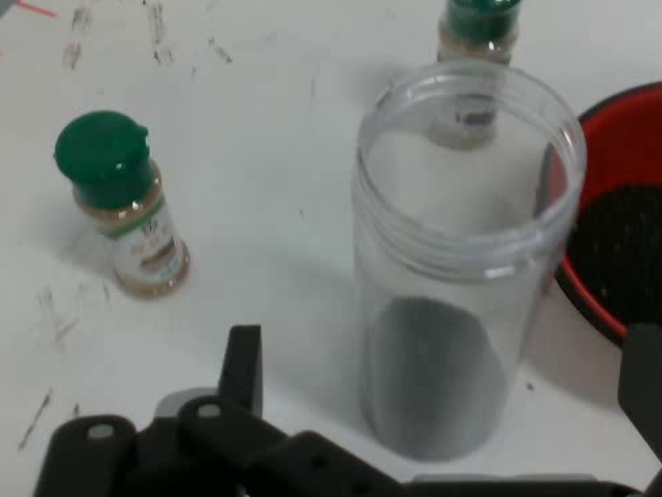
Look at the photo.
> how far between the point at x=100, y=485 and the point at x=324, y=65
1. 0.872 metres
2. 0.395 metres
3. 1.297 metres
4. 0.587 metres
2
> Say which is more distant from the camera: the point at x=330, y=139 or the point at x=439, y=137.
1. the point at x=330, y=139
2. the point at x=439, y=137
1
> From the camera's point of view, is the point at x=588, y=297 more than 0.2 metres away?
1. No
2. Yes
2
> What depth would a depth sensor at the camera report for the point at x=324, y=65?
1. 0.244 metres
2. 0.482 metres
2
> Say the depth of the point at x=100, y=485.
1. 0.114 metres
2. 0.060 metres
1
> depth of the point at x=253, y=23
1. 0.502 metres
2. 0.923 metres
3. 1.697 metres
1
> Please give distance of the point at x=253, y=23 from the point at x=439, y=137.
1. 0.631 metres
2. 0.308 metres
2
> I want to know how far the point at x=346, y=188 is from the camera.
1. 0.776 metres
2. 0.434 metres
2
